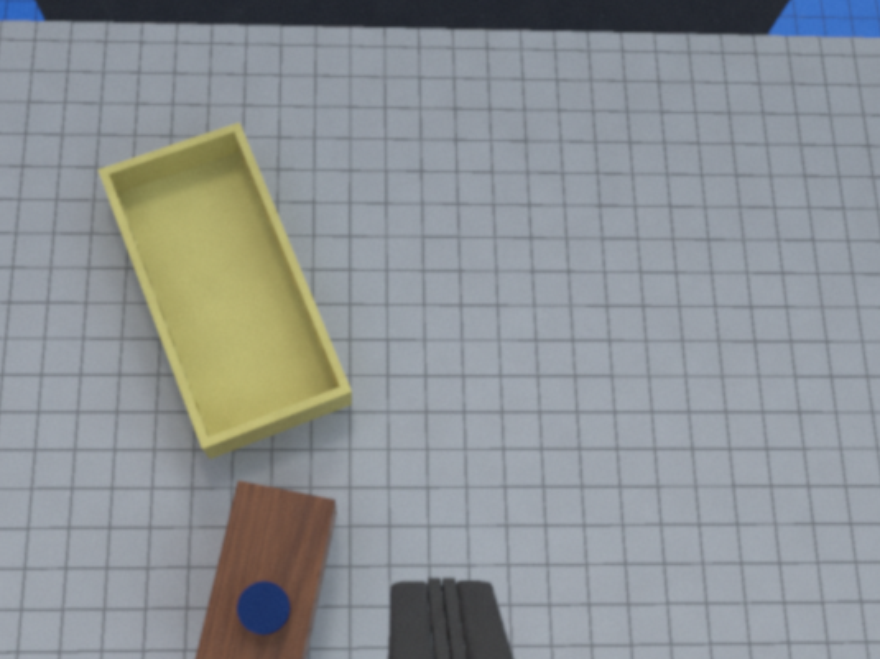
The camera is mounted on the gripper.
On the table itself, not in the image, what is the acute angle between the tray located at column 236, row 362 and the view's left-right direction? around 67 deg
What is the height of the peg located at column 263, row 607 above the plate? around 0.6 centimetres
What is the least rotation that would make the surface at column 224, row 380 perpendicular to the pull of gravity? around 0 deg
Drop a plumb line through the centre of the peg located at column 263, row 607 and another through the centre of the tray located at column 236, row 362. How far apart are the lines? around 12.9 centimetres
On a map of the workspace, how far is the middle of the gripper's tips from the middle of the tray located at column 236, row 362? around 15.1 centimetres
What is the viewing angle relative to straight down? around 21 deg
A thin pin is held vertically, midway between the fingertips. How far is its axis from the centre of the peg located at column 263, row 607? around 4.4 centimetres
